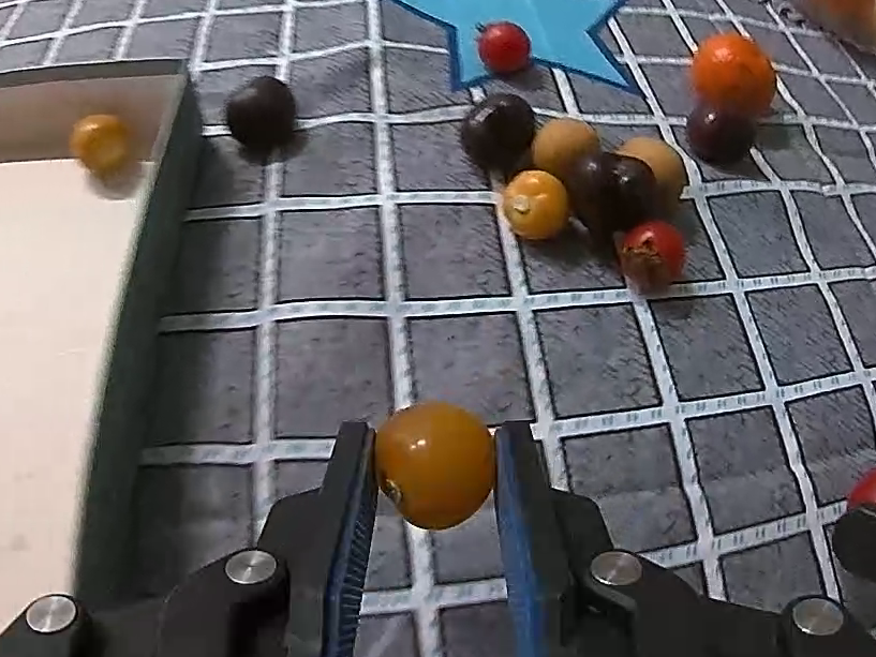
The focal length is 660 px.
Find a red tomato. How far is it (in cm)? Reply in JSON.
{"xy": [502, 46], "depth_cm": 26.0}
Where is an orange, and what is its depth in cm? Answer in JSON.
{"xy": [732, 73], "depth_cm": 24.6}
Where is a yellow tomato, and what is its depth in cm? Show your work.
Position in the image: (435, 464)
Edge pixels: (422, 402), (454, 527)
Size in pixels = √((454 - 422)² + (527 - 402)²) = 129 px
Actual size ≈ 2.3 cm
Distance = focal length · actual size / size in pixels = 660 · 2.3 / 129 = 11.8 cm
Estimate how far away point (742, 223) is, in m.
0.231
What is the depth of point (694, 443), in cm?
17.9
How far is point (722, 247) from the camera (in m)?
0.224
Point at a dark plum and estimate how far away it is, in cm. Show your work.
Position in the image: (261, 110)
Edge pixels: (230, 134), (295, 97)
Size in pixels = √((295 - 230)² + (134 - 97)²) = 75 px
Actual size ≈ 2.7 cm
Distance = focal length · actual size / size in pixels = 660 · 2.7 / 75 = 23.8 cm
